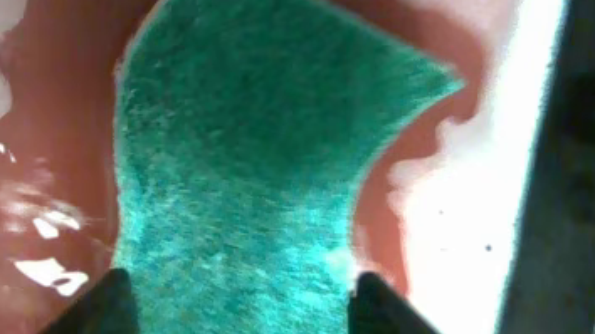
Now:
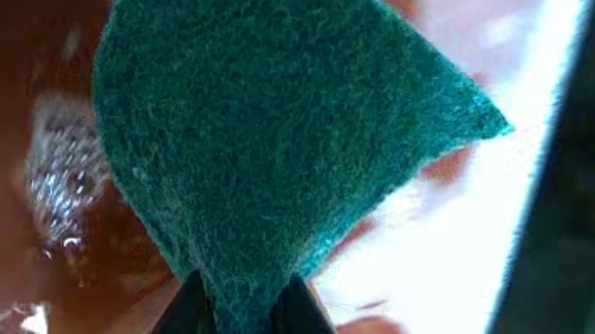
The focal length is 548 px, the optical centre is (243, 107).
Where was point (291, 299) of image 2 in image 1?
on the gripper
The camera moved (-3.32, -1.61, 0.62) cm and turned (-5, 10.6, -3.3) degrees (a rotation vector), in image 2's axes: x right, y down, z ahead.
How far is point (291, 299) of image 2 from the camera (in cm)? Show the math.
Same point in image 1: it moves with the camera, so can't triangulate
Estimated depth ≈ 7.9 cm
